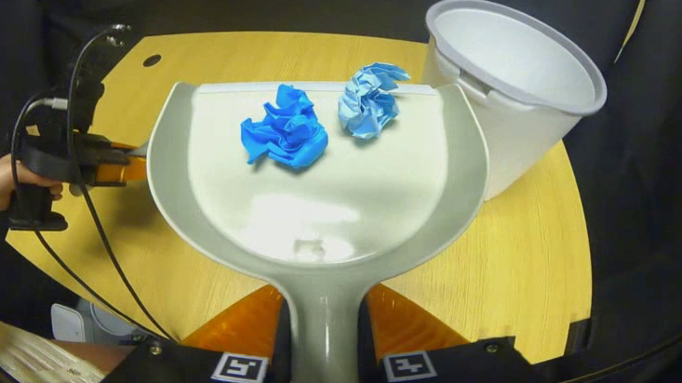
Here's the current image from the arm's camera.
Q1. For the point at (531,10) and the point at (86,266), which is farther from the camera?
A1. point at (531,10)

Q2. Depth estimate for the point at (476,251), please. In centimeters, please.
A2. 38.7

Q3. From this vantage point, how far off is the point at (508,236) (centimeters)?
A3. 39.6

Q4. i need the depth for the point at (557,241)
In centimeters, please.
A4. 38.4

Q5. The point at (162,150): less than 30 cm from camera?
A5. Yes

